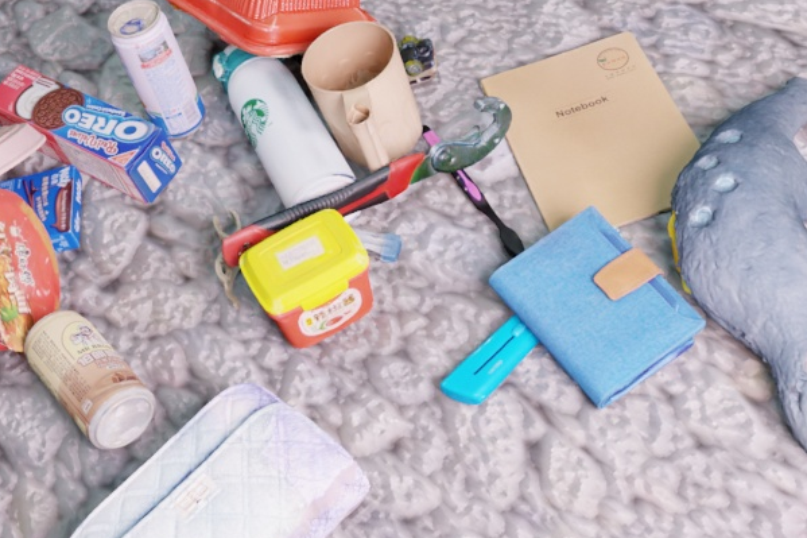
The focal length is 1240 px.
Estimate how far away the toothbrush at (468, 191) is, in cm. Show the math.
Edge pixels: (425, 126), (518, 253)
Actual size across the view ~ 13.5 cm
Size in the image = sqrt((518 - 425)**2 + (253 - 126)**2) = 157 px
Depth = focal length * actual size / size in the image = 1240 * 13.5 / 157 = 106.6 cm
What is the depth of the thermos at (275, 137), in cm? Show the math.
Edge pixels: (234, 46), (317, 197)
Actual size across the view ~ 15.5 cm
Size in the image = sqrt((317 - 234)**2 + (197 - 46)**2) = 172 px
Depth = focal length * actual size / size in the image = 1240 * 15.5 / 172 = 111.7 cm
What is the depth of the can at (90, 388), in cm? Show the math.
Edge pixels: (42, 317), (139, 438)
Actual size across the view ~ 12.2 cm
Size in the image = sqrt((139 - 42)**2 + (438 - 317)**2) = 155 px
Depth = focal length * actual size / size in the image = 1240 * 12.2 / 155 = 97.6 cm
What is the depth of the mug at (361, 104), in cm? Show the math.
Edge pixels: (333, 26), (397, 158)
Actual size across the view ~ 12.7 cm
Size in the image = sqrt((397 - 333)**2 + (158 - 26)**2) = 147 px
Depth = focal length * actual size / size in the image = 1240 * 12.7 / 147 = 107.1 cm
